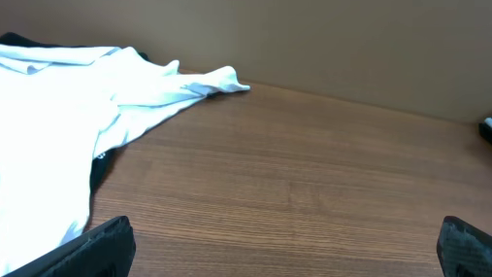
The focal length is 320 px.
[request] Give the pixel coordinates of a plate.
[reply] No plate in view
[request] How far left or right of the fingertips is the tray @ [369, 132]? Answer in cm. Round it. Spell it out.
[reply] Not in frame
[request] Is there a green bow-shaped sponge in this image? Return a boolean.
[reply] False
